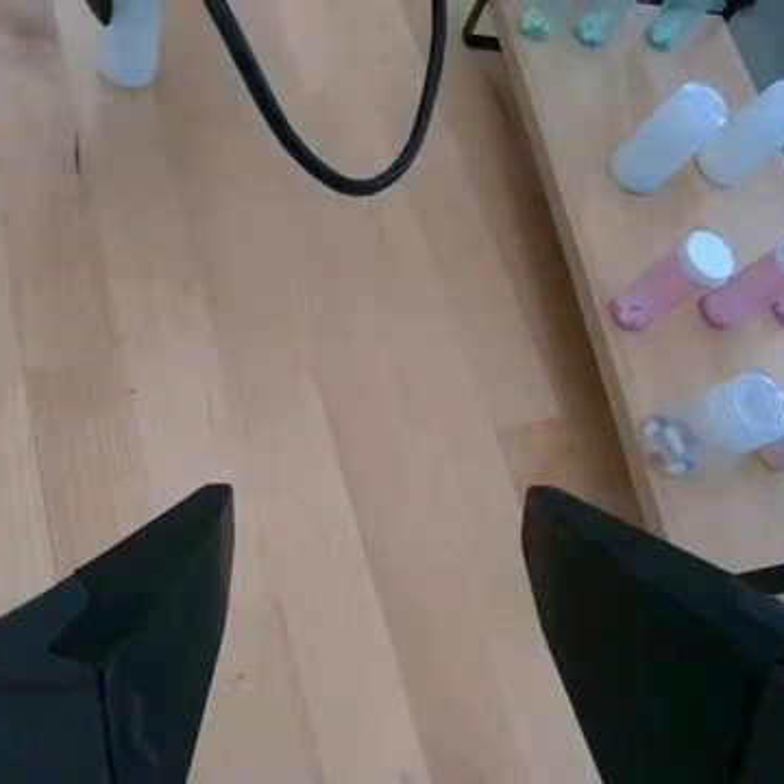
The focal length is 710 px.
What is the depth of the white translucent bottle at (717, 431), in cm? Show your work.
Real size ≈ 3.2 cm
Endpoints: (702, 397), (731, 460)
Size in the image = √((731 - 702)² + (460 - 397)²) = 69 px
Depth = focal length · real size / size in the image = 710 · 3.2 / 69 = 32.9 cm
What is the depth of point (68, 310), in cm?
35.5
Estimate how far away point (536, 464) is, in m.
0.395
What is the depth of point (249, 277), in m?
0.389
